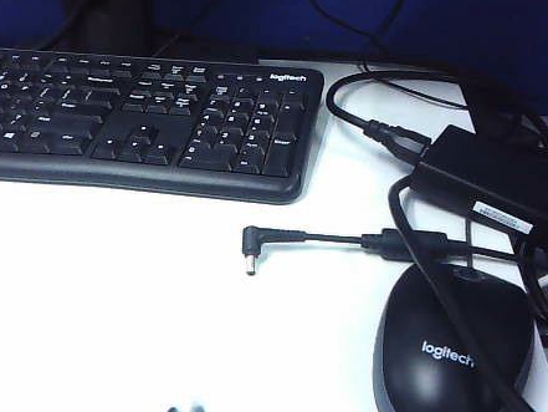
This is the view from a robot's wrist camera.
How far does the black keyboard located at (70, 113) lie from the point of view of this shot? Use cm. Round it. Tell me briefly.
That's 42 cm.
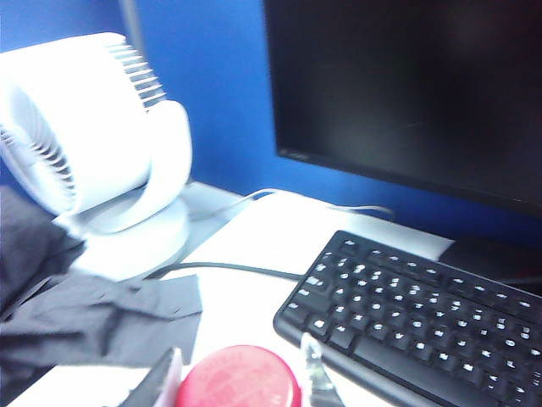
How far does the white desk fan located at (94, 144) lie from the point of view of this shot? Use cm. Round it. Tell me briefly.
That's 41 cm.
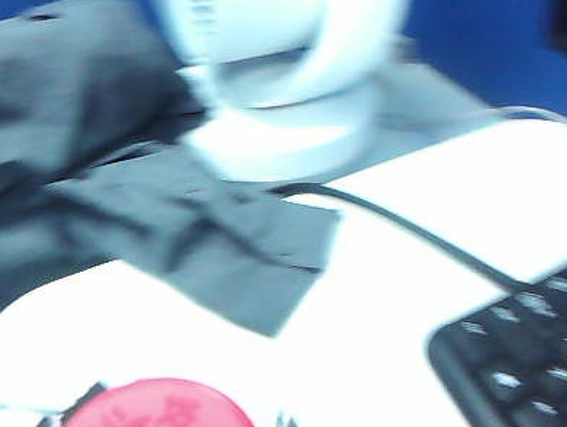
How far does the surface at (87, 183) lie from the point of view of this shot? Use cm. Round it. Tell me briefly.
That's 44 cm.
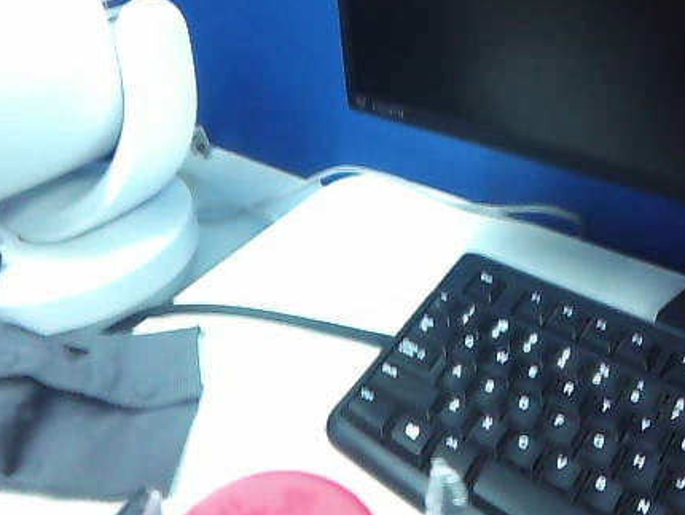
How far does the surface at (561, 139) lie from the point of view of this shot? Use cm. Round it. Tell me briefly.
That's 34 cm.
